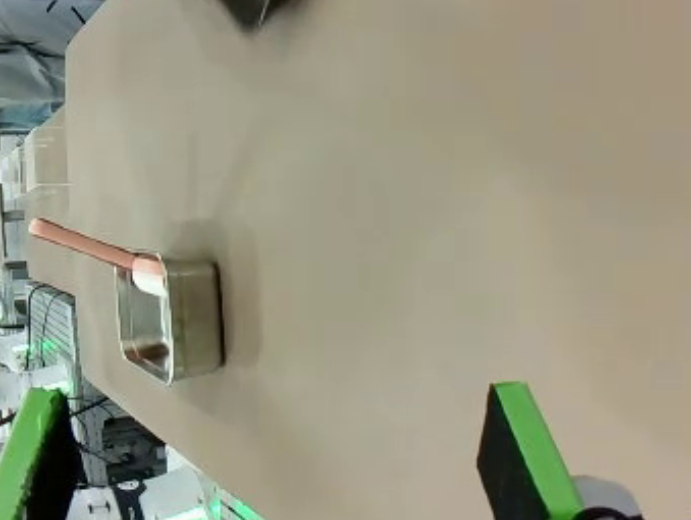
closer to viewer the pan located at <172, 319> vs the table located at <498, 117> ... the table
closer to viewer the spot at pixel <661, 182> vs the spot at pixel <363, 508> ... the spot at pixel <661, 182>
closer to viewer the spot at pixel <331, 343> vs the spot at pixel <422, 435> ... the spot at pixel <422, 435>
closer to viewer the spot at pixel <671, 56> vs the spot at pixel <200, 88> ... the spot at pixel <671, 56>
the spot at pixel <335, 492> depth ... 540 millimeters
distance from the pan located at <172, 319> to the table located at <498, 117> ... 383 millimeters
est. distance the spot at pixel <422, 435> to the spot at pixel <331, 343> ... 112 millimeters
